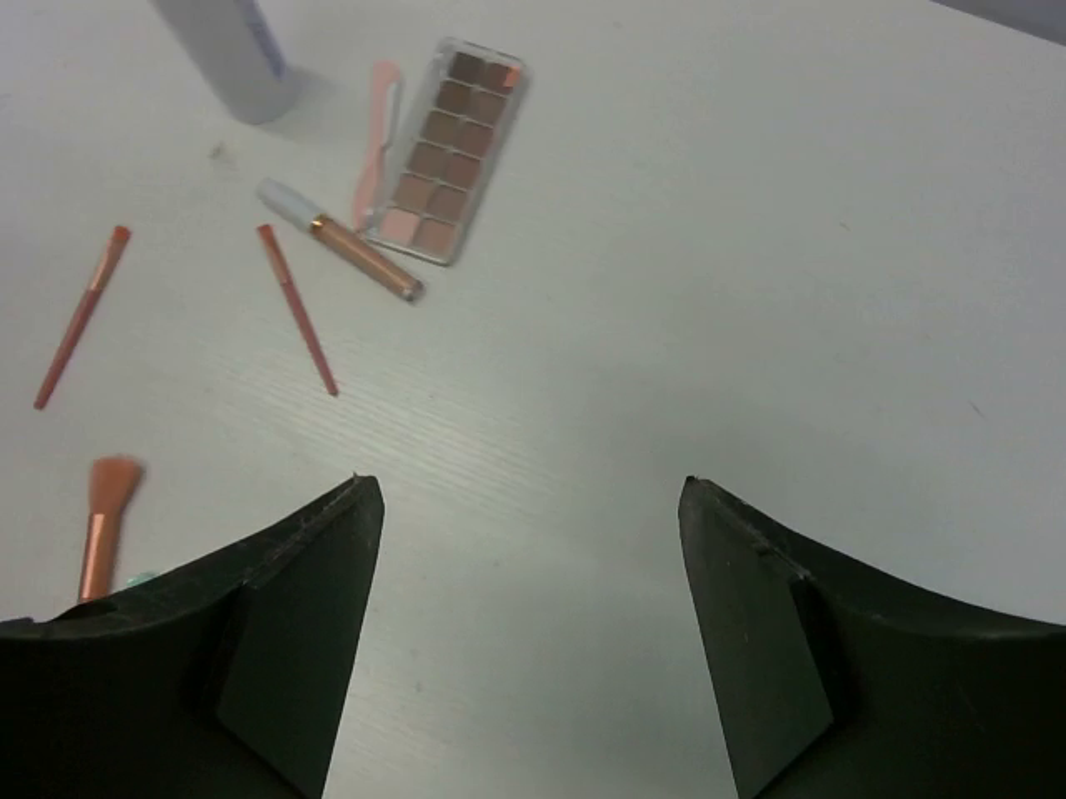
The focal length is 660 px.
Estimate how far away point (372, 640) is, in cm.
31.5
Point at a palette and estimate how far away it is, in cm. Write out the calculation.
Position in the image: (457, 125)
Edge pixels: (402, 133), (491, 169)
Size in pixels = √((491 - 402)² + (169 - 133)²) = 96 px
Real size ≈ 5.5 cm
Distance = focal length × real size / size in pixels = 660 × 5.5 / 96 = 37.8 cm
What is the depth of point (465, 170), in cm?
36.1
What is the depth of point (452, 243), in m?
0.352
